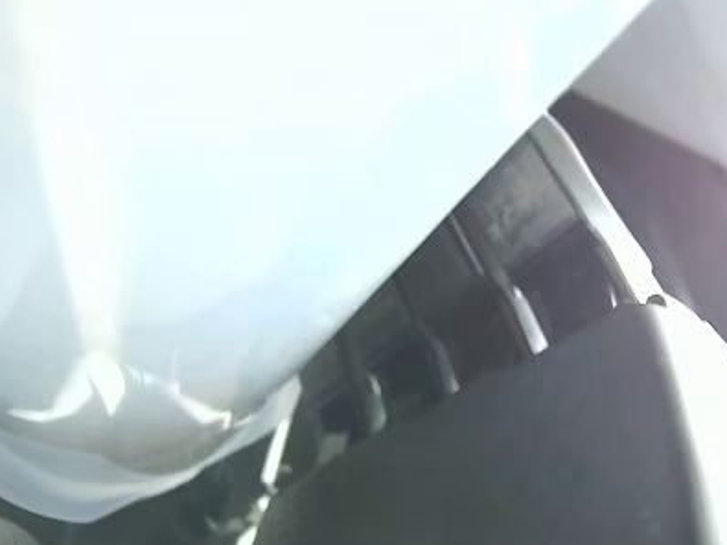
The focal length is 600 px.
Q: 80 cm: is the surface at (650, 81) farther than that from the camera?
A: No.
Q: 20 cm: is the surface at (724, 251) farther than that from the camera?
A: Yes.
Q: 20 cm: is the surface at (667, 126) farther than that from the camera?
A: Yes.
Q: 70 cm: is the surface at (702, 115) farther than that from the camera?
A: No.
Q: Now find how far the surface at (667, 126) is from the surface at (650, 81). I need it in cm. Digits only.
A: 3.9
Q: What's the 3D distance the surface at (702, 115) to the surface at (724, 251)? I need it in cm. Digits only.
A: 10.5
